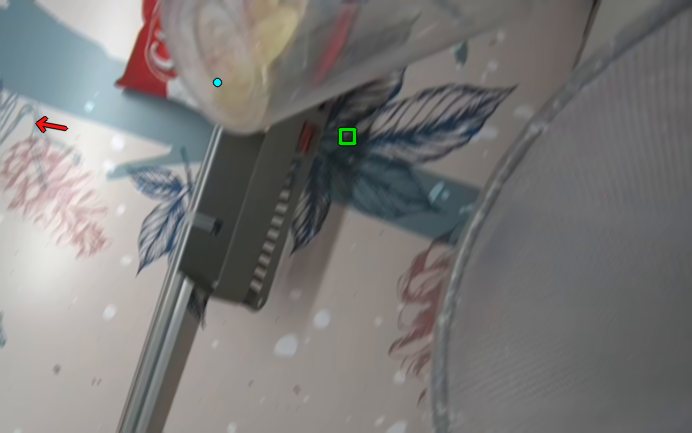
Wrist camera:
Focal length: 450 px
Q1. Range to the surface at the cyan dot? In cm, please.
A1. 15.8 centimeters

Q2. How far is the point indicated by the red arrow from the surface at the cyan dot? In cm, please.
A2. 51.1 centimeters

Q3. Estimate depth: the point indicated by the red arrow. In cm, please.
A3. 52.6 centimeters

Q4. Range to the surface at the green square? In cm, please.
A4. 65.6 centimeters

